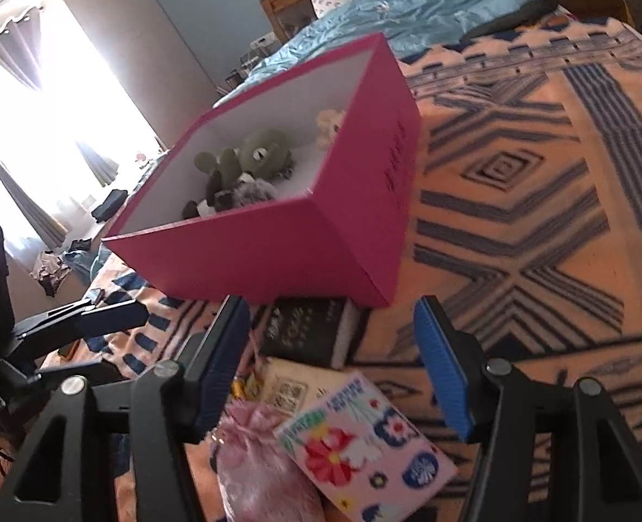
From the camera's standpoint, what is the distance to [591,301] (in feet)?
0.465

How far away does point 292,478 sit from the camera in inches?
5.66

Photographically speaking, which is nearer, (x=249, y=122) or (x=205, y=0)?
(x=249, y=122)

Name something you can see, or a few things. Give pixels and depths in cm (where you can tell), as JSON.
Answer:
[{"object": "pink satin pouch", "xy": [268, 481], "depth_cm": 14.1}, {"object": "blue duvet", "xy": [415, 6], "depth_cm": 113.1}, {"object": "black book", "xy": [311, 328], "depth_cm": 21.6}, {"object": "floral tissue pack", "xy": [366, 449], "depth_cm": 13.2}, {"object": "curtained window", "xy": [17, 121]}]

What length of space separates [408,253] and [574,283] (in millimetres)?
120

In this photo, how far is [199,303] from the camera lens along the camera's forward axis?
332 mm

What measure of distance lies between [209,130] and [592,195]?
46.4 cm

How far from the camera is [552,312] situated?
6.08 inches

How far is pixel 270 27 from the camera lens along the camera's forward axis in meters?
2.051

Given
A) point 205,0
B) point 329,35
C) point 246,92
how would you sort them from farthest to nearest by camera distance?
point 205,0 > point 329,35 > point 246,92

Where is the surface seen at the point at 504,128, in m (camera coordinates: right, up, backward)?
(0.167, 0.116, -0.254)

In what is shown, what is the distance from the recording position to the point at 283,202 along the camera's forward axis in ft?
0.518

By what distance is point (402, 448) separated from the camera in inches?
5.15

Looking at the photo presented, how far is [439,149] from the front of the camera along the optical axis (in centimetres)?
28.4

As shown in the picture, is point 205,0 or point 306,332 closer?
point 306,332

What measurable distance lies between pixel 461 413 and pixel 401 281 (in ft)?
0.518

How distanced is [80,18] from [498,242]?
9.869ft

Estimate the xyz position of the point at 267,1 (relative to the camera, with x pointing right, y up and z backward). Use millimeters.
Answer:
(-405, 1812, -1836)
